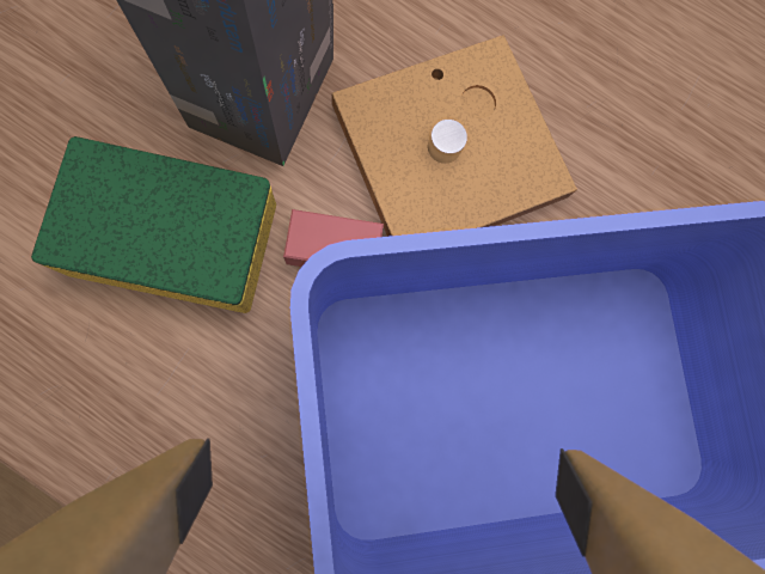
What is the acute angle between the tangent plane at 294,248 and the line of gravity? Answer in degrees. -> 90
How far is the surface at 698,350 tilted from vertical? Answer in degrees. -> 0
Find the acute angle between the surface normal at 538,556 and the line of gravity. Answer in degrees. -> 90
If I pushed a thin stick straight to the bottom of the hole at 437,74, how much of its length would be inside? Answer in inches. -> 0.4
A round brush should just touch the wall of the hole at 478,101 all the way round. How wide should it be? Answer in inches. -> 0.8
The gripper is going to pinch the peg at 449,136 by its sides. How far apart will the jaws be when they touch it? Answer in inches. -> 0.8
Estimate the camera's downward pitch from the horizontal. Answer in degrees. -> 79
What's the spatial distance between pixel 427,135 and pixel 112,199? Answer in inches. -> 6.6
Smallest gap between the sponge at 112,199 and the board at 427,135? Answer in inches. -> 2.0
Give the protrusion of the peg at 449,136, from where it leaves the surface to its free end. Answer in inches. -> 0.6
